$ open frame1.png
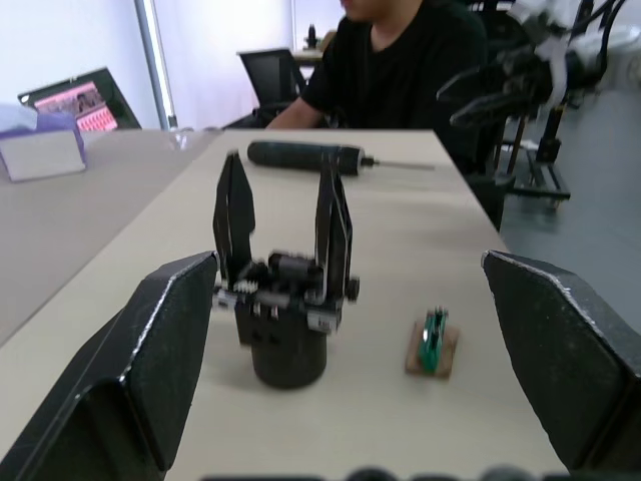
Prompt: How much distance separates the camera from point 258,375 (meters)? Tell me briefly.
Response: The picture puts point 258,375 at a depth of 0.246 meters.

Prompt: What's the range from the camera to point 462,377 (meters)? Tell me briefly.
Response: Point 462,377 lies at roughly 0.246 meters from the camera.

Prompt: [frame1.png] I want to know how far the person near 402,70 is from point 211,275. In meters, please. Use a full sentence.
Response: The 3D distance between the person near 402,70 and point 211,275 comes to 0.875 meters.

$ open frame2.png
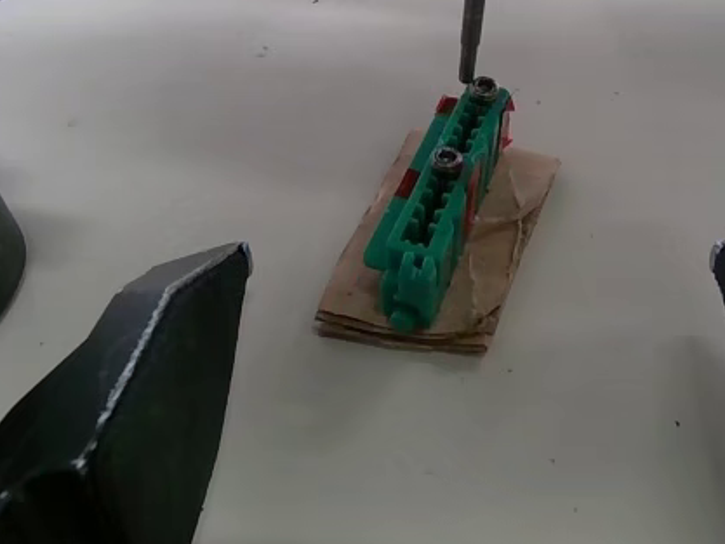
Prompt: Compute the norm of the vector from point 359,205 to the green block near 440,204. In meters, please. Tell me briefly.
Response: Point 359,205 and the green block near 440,204 are 0.027 meters apart.

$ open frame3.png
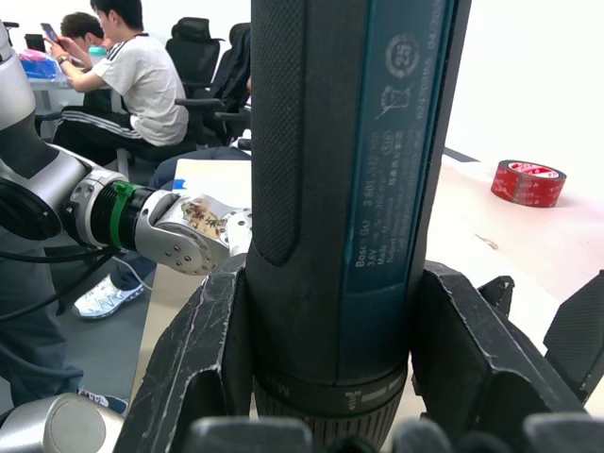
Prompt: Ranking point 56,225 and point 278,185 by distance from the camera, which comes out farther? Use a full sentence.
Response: Looking at point 56,225 and point 278,185, the one further back is point 56,225.

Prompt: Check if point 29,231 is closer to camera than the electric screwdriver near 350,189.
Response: no

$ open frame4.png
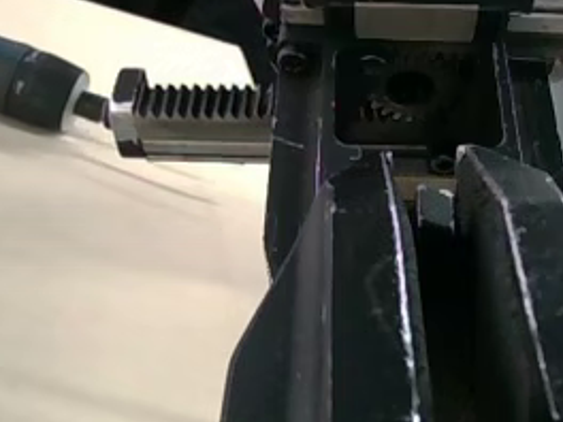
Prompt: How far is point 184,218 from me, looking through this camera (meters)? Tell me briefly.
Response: From the lens, point 184,218 is about 0.445 meters away.

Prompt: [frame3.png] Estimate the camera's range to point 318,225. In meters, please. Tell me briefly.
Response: Point 318,225 has a depth from the camera of 0.061 meters.

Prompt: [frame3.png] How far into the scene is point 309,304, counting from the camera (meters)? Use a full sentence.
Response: From where the picture was taken, point 309,304 is about 0.066 meters away.

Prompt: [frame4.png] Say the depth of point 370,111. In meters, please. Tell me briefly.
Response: The range from the camera to point 370,111 is 0.131 meters.

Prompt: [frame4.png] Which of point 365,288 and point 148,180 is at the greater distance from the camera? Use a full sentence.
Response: From the camera's viewpoint, the farther of point 365,288 and point 148,180 is point 148,180.

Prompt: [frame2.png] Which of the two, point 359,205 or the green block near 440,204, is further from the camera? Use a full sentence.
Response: Seen from the camera, of point 359,205 and the green block near 440,204 the further one is point 359,205.

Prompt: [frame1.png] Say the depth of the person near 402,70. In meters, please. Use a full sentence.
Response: The z-distance from the camera to the person near 402,70 is 0.858 meters.

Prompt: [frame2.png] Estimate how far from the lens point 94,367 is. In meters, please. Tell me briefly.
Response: The z-distance from the camera to point 94,367 is 0.066 meters.

